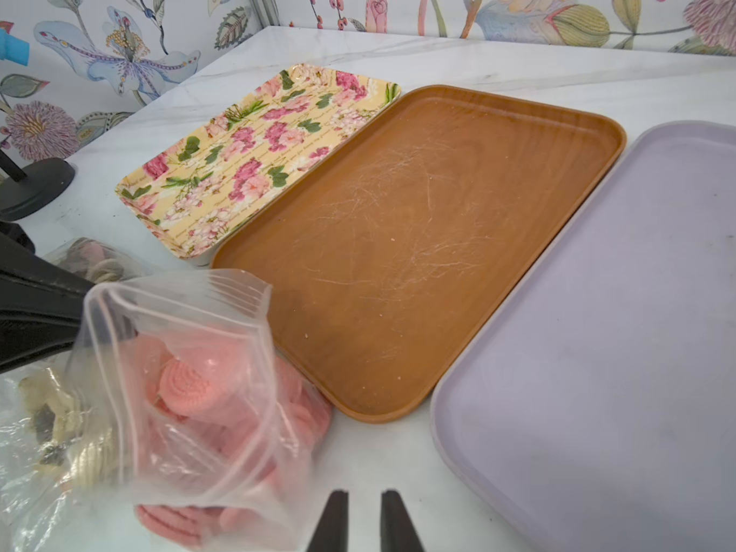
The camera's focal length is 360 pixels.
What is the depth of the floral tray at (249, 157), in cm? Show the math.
Physical span: about 29.9 cm
Opposite edges: (148, 228), (355, 74)
Span in pixels = sqrt((355 - 148)^2 + (228 - 74)^2) = 258 px
Distance = focal length * physical span / span in pixels = 360 * 29.9 / 258 = 41.7 cm
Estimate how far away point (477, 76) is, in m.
0.414
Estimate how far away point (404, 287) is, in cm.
26.0
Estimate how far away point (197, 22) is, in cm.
65.3
